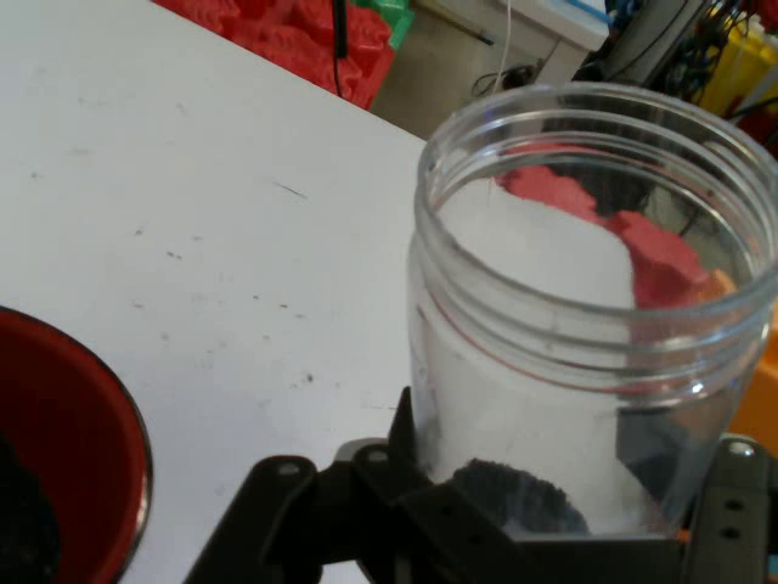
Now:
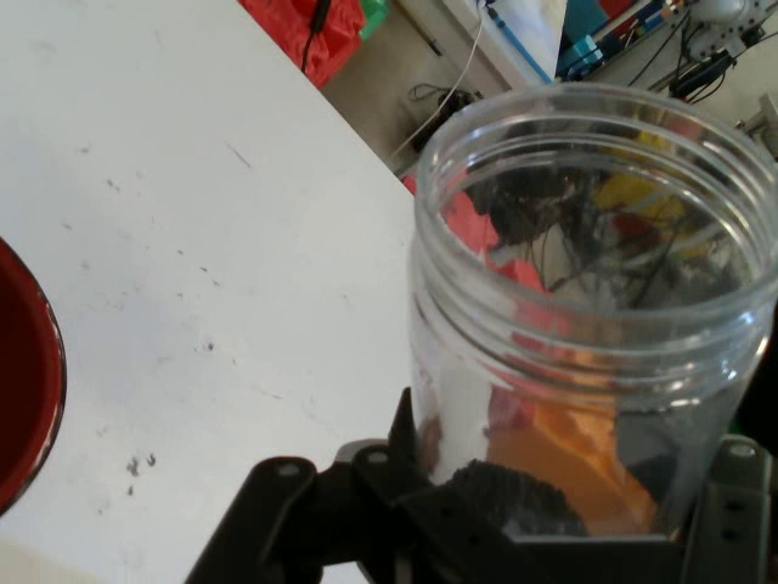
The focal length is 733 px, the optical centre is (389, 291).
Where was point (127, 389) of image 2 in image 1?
[235, 442]
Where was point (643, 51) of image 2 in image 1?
out of view
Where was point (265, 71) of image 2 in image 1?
[296, 105]
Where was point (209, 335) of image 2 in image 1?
[305, 367]
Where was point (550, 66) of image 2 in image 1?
[600, 4]
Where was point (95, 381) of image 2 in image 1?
[201, 442]
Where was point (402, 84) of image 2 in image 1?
[462, 84]
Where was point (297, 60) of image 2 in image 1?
[331, 88]
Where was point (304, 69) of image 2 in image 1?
[341, 95]
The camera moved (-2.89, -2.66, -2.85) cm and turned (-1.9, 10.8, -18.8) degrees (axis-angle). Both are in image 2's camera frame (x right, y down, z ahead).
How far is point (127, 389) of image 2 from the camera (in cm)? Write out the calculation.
In image 1: (235, 442)
Lens distortion: small
With the camera's turn undone = (235, 442) rotated by (1.9, -10.8, 18.8) degrees = (46, 342)
Shift in x = 46 - 127 = -81 px
Pixels from centre = 46 - 389 = -343 px
Depth = (focal length · move right - pixels from centre · move ahead) / shift = (733 · (-2.89) - (-343) · (-2.85)) / (-81) = (-2118.37 - 977.55) / (-81) = -3095.92 / (-81) = 38.2 cm
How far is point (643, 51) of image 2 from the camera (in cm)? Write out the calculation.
In image 1: out of view, so can't triangulate
Depth ≈ 174.9 cm
